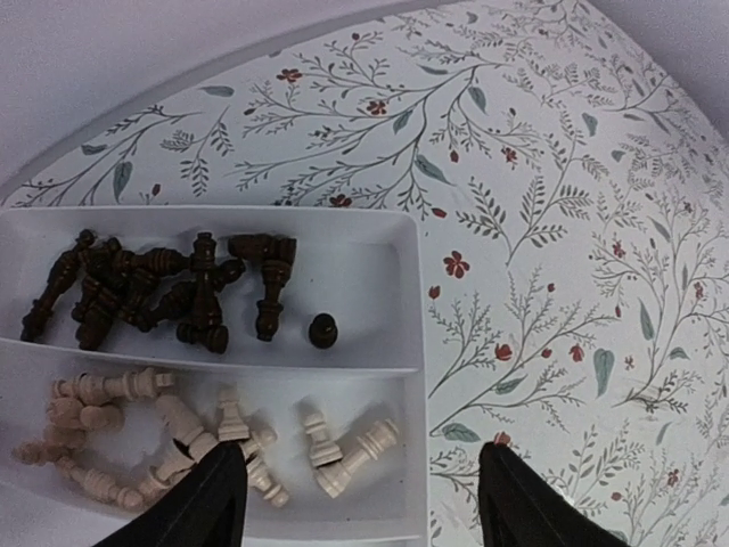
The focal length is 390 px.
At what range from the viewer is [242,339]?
0.667 ft

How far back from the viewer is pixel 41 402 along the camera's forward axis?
17.1 cm

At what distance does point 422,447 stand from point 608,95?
1.282 ft

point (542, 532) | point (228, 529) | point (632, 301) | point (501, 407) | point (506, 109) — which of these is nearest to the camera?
point (542, 532)

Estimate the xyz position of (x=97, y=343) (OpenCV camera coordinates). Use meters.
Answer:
(-0.148, 0.042, 0.182)

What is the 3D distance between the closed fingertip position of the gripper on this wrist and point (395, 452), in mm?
107

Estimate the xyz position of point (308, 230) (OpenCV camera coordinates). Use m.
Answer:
(-0.031, -0.022, 0.225)

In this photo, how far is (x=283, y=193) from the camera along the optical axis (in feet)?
0.783

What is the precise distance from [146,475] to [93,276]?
11.7cm

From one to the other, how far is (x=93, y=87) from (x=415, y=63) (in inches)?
10.59

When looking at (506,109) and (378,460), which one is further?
(506,109)

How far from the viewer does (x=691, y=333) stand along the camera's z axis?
237 millimetres

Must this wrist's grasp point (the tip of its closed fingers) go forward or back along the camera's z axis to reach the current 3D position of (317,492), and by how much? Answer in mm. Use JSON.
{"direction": "forward", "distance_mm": 84}

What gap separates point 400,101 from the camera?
27.9 cm

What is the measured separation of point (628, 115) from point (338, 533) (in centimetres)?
44.6

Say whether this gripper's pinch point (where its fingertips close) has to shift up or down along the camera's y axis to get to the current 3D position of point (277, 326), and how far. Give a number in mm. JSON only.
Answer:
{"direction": "up", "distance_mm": 21}

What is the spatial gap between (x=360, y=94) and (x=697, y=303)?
0.336 metres

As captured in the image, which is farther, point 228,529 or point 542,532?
point 228,529

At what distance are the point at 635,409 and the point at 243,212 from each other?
0.932 feet

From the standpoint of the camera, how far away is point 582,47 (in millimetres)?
360

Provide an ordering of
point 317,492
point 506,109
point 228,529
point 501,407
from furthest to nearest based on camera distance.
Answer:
point 506,109
point 501,407
point 317,492
point 228,529

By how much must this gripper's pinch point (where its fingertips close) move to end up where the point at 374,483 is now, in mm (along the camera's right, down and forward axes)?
(7, 61, 89)

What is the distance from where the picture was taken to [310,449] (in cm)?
18.6

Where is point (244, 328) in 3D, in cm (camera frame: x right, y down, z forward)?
(-6.4, 3.3, 20.5)

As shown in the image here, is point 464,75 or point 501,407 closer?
point 501,407

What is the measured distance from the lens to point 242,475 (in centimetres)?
9.2

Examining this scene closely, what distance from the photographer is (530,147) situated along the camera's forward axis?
279 millimetres
